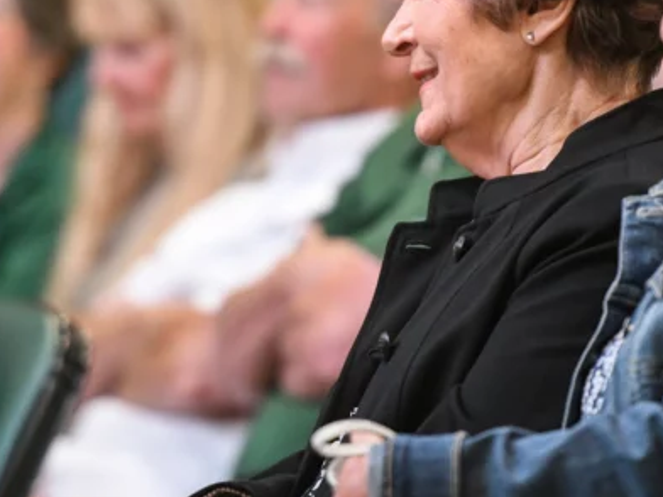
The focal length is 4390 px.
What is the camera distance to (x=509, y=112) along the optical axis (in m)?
4.10

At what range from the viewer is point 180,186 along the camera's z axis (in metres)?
8.23

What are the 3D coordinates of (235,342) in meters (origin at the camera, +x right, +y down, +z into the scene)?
(-0.14, 0.14, 6.49)

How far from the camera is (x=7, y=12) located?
909 centimetres

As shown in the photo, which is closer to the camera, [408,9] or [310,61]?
[408,9]

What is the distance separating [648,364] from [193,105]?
190 inches

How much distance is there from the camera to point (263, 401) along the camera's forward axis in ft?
21.3

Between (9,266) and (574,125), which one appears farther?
(9,266)

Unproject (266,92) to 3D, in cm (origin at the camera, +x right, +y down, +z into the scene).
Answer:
(-12, -28, 785)

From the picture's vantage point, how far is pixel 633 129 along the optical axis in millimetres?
3948

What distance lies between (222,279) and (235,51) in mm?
1095

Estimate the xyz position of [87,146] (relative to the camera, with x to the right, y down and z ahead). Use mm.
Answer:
(-480, -201, 8619)

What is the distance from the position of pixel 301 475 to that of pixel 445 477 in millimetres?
663

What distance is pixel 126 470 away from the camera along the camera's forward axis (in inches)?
269

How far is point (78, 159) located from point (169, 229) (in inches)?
22.9

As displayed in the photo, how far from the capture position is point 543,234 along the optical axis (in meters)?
3.78

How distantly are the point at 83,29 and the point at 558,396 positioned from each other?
509cm

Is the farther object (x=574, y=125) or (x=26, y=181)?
(x=26, y=181)

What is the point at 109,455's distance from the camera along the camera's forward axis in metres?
6.96

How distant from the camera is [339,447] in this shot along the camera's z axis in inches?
140

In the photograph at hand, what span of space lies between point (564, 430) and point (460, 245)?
1.79ft
